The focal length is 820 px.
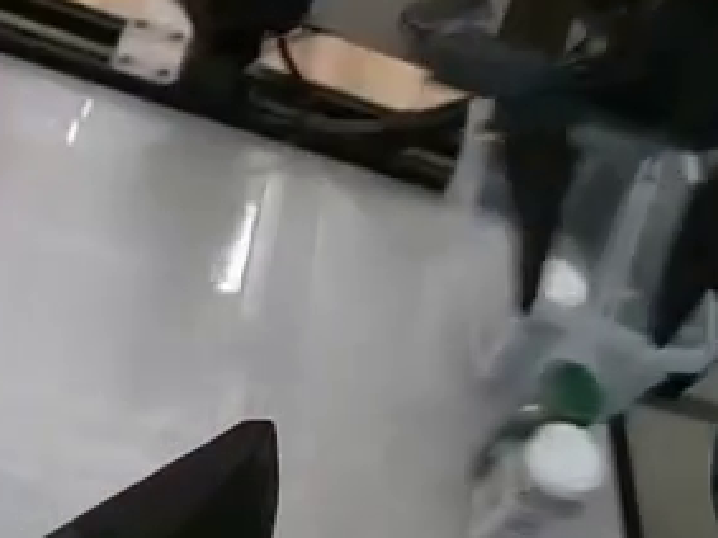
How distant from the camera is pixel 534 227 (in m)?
0.319

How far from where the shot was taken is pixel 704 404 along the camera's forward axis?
1887mm

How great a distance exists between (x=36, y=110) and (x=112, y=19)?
0.436ft

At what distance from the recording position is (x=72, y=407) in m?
0.512

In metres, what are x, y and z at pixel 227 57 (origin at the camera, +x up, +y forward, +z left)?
(0.173, 0.696, 0.106)

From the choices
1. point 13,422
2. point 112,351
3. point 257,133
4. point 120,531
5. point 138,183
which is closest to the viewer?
point 120,531

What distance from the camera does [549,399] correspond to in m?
0.505

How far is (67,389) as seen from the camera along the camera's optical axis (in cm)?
51.9

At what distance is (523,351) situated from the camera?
573 millimetres

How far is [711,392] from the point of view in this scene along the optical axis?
193.4 centimetres

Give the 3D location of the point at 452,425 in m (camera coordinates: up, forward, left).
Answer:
(-0.114, 0.592, -0.069)

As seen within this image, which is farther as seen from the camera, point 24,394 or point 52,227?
point 52,227

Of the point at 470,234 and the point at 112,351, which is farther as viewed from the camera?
the point at 470,234

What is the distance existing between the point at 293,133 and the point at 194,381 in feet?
0.881

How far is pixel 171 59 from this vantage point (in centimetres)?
71.5

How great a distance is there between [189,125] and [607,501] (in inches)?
17.86

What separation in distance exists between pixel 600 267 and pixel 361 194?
0.267 metres

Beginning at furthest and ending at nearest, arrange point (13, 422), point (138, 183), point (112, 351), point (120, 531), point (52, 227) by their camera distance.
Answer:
point (138, 183)
point (52, 227)
point (112, 351)
point (13, 422)
point (120, 531)

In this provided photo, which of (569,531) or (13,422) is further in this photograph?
(569,531)

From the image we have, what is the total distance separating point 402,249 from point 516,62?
0.415 metres

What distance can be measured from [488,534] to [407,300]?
0.683ft

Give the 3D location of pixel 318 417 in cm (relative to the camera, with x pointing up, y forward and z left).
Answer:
(-10.2, 56.1, 2.7)

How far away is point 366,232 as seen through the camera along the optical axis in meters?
0.695
